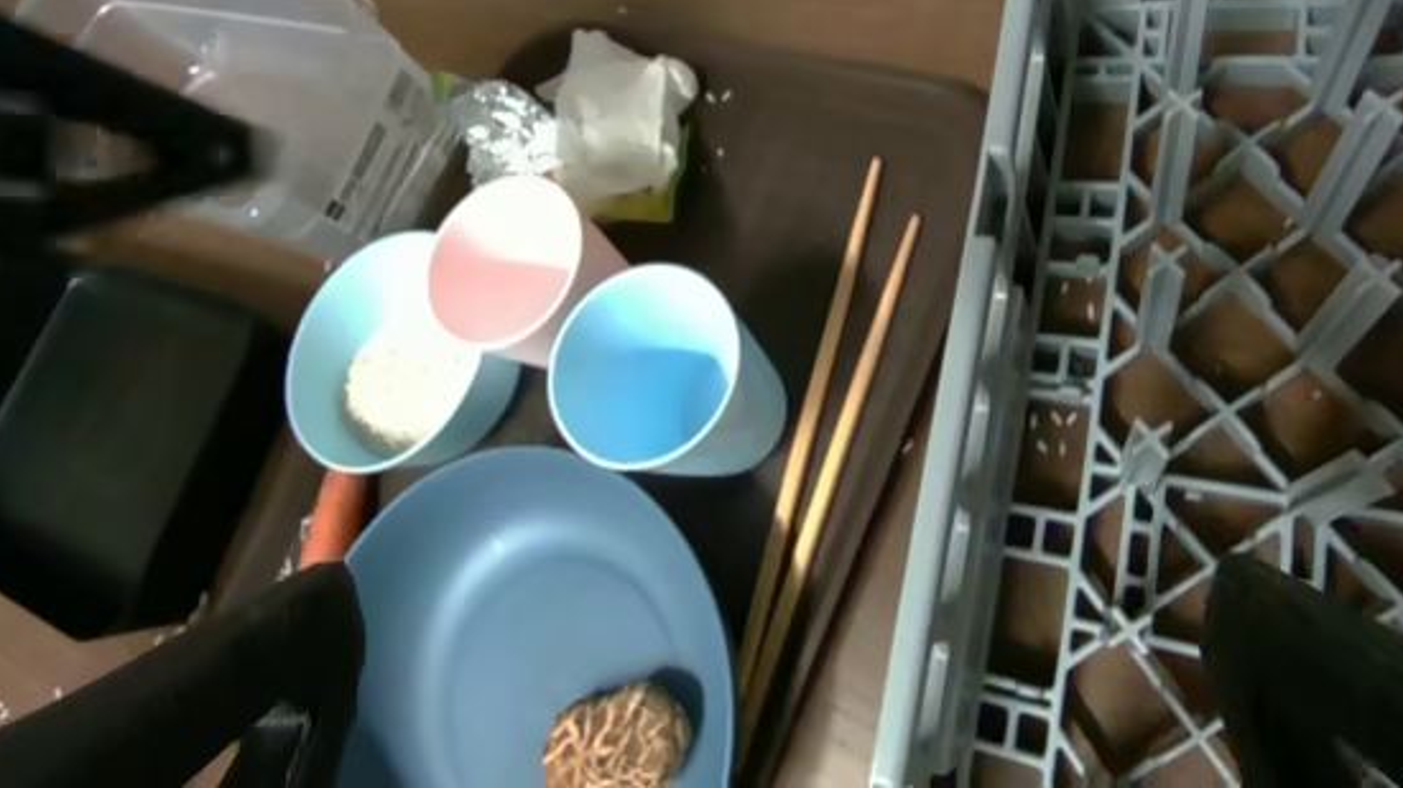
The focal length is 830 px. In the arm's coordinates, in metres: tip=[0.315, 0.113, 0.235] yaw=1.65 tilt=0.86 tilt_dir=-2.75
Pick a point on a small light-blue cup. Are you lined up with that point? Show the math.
Small light-blue cup: pixel (664, 381)
Where the gripper would land if it went straight down: (1003, 643)
Error right in the picture ~ -0.130 m
Error up in the picture ~ 0.106 m
Picture right, in the arm's axes = (cos(yaw), sin(yaw)) = (cos(1.65), sin(1.65)) = (-0.079, 0.997)
Picture up, in the arm's axes = (-sin(yaw), cos(yaw)) = (-0.997, -0.079)
Move = error right * picture right + error up * picture up = -0.130 * (-0.079, 0.997) + 0.106 * (-0.997, -0.079) = (-0.095, -0.138) m
Goal = tip + move = (0.315, 0.113) + (-0.095, -0.138) = (0.220, -0.025) m
Length of the move = sqrt((-0.095)**2 + (-0.138)**2) = 0.168 m
Lined up (within 0.02 m)? 0.168 >= 0.02, so no
